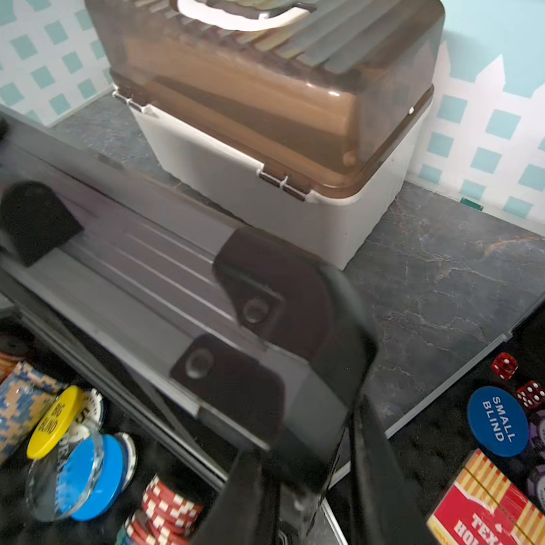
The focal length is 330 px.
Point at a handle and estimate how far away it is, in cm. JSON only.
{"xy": [191, 4], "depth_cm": 29.3}
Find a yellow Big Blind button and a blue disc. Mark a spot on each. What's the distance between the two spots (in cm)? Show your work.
Yellow Big Blind button: pixel (56, 422), depth ≈ 25.9 cm
Blue disc: pixel (495, 413), depth ≈ 27.7 cm
Gap across the image ≈ 35.3 cm
Depth gap = 27.7 - 25.9 = 1.8 cm
Total distance = √(gap across the image² + depth gap²) = √(35.3² + 1.8²) = 35.3 cm
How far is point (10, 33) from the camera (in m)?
0.54
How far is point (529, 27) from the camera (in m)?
0.33
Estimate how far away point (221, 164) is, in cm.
35.9
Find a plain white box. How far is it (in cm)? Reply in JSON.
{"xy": [327, 225], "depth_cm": 32.1}
